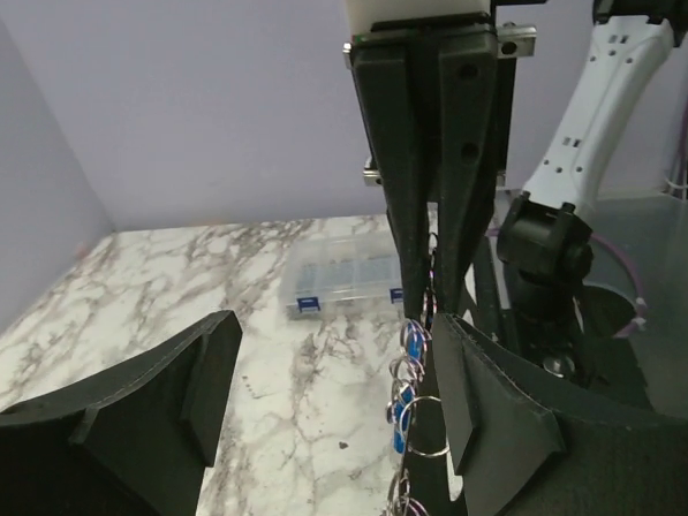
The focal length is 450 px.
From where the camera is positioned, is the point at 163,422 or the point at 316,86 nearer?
the point at 163,422

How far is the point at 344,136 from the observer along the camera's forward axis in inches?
30.02

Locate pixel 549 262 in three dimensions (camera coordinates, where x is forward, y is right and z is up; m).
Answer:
(0.432, 0.199, -0.004)

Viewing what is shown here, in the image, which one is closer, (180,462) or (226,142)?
(180,462)

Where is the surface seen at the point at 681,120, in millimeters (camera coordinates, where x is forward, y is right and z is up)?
(643, 491, 200)

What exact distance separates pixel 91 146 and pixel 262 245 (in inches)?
15.27

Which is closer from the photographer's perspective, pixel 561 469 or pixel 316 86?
pixel 561 469

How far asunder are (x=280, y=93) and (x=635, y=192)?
23.39 inches

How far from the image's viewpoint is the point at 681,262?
0.565 metres

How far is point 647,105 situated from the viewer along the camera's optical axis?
65.1 cm

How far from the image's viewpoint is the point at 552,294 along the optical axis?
0.482 m

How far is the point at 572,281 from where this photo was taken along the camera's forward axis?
455 millimetres

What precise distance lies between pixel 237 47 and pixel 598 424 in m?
0.768

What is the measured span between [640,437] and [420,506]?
0.480ft

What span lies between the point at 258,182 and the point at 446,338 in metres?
0.744

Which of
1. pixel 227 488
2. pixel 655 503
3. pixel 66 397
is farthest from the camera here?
pixel 227 488

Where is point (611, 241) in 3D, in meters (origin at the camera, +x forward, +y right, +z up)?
(0.626, 0.378, 0.024)

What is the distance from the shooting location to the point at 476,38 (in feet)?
0.568

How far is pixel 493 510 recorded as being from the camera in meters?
0.090

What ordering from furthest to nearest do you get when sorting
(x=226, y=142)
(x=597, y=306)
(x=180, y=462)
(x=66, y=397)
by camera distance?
1. (x=226, y=142)
2. (x=597, y=306)
3. (x=180, y=462)
4. (x=66, y=397)

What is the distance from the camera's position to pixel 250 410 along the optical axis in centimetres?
49.3

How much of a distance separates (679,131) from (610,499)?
787mm

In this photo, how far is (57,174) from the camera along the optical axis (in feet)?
2.707
